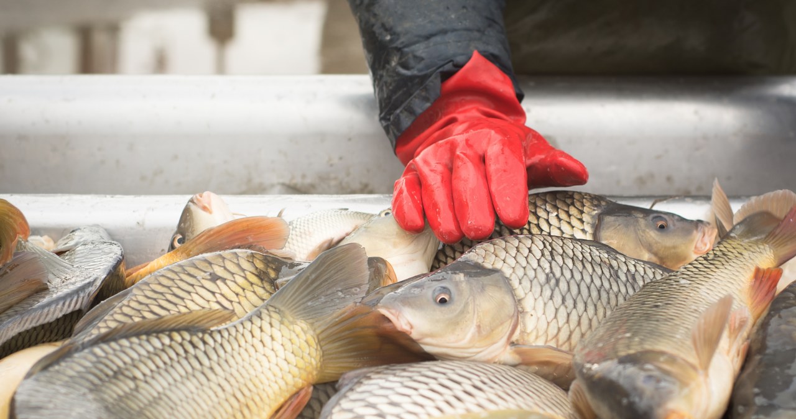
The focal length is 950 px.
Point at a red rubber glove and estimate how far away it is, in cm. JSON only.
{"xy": [475, 158], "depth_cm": 78.9}
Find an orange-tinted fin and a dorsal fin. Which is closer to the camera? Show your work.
Orange-tinted fin: at (221, 242), depth ≈ 73.4 cm
Dorsal fin: at (141, 328), depth ≈ 56.9 cm
Compare the depths: 56.9 < 73.4
Closer to the camera: dorsal fin
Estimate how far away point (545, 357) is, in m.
0.595
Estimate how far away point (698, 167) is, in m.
1.161
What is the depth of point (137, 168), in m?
1.130
